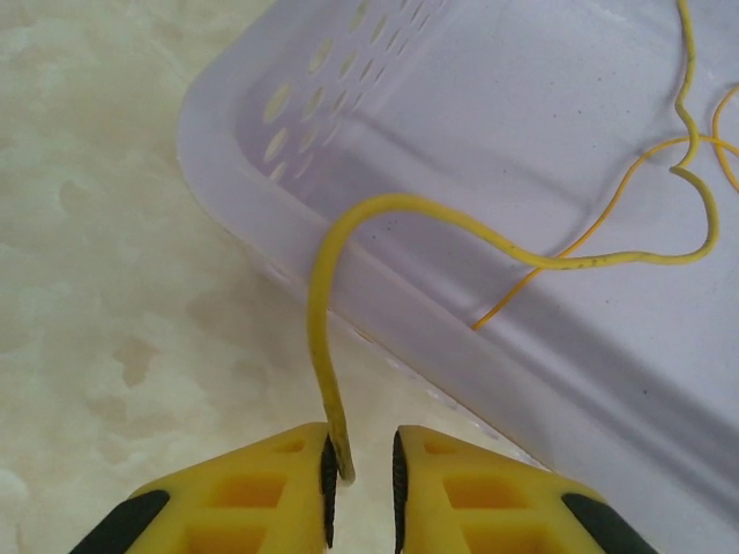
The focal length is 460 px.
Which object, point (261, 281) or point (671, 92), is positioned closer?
point (261, 281)

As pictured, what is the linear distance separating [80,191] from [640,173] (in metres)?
0.215

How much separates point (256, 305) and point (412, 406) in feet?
0.199

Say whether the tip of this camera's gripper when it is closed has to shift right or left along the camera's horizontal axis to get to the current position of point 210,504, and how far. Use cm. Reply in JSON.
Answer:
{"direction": "left", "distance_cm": 2.2}

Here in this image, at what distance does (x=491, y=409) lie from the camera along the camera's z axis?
0.077 meters

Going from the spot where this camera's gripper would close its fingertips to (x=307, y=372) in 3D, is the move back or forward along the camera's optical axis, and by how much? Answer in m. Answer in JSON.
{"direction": "forward", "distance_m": 0.051}

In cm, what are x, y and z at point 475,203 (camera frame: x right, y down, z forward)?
(4.3, -2.9, 17.1)

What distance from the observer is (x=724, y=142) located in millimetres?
208

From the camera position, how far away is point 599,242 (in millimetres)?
180

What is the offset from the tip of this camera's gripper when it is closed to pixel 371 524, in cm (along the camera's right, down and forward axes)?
(0.2, 4.1, 4.5)

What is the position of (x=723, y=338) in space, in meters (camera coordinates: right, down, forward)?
(0.148, 0.024, 0.183)

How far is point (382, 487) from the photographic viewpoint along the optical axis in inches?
5.60

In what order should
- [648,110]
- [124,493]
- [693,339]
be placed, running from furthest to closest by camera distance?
1. [648,110]
2. [693,339]
3. [124,493]

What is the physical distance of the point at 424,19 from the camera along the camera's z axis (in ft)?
0.569

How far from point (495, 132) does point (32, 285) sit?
6.67 inches

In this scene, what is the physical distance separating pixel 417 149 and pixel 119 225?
4.18 inches

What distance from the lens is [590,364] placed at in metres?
0.167

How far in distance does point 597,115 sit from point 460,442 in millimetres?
174

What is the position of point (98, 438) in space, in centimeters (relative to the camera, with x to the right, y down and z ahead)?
(-7.5, 4.5, 12.8)

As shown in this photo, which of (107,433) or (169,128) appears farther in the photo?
(169,128)

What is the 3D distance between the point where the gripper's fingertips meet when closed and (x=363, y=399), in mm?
53

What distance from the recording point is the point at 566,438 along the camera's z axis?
0.077 m

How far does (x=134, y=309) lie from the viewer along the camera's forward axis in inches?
5.41

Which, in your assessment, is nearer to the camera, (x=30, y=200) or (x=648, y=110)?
(x=30, y=200)

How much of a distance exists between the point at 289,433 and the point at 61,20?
0.532 feet

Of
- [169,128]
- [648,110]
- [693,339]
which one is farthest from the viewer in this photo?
[648,110]

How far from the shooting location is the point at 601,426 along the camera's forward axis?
16.2 cm
